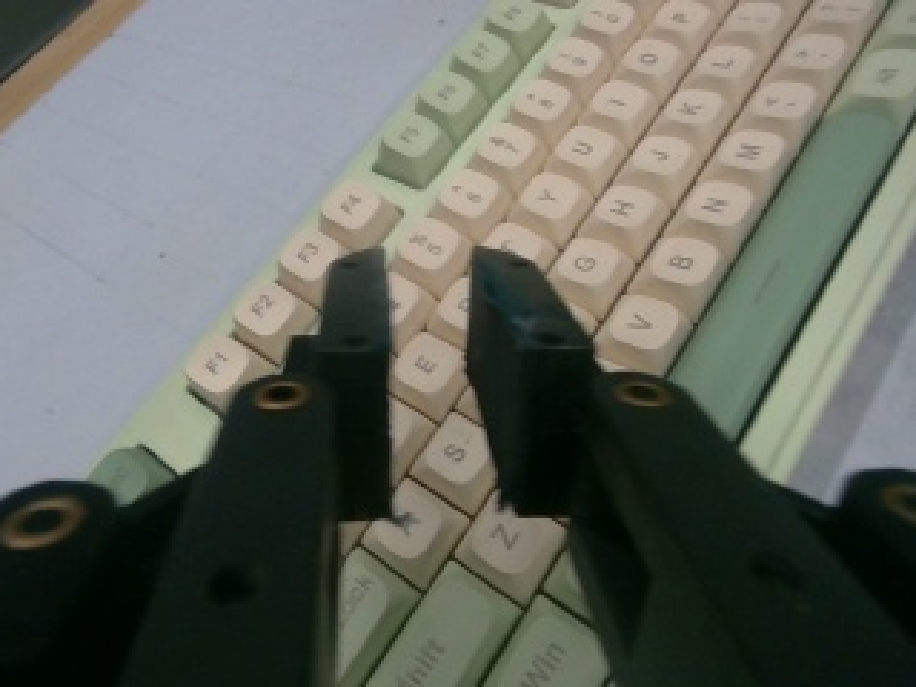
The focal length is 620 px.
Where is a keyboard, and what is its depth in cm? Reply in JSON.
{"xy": [697, 150], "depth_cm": 16.2}
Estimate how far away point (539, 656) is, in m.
0.114
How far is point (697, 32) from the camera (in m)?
0.180
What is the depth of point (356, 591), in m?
0.128
